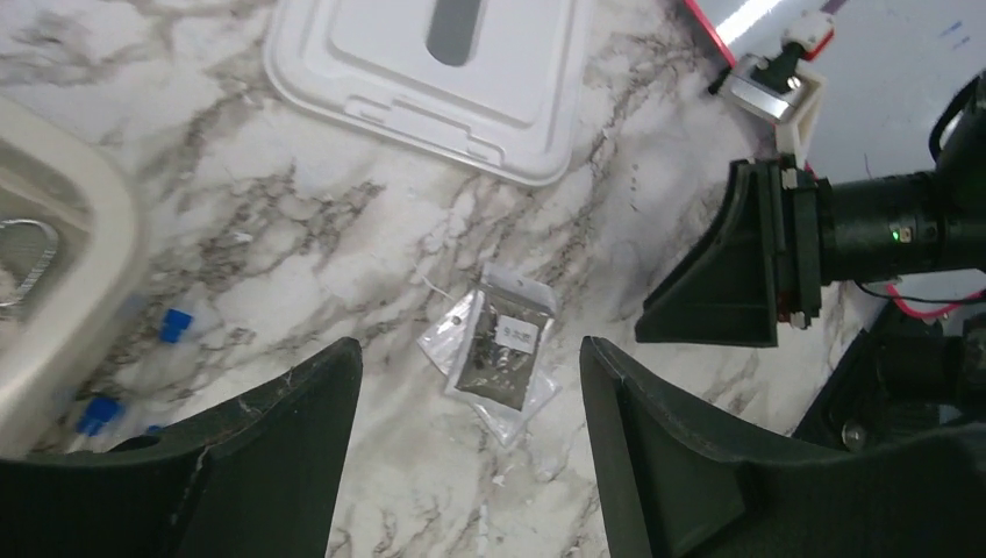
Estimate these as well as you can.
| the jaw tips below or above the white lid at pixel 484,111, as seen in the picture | Below. |
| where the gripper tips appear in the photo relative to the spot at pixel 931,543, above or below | Above. |
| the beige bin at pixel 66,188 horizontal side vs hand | Left. |
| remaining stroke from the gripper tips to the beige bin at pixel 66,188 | 4.2 cm. |
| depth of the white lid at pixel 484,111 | 35.3 cm. |
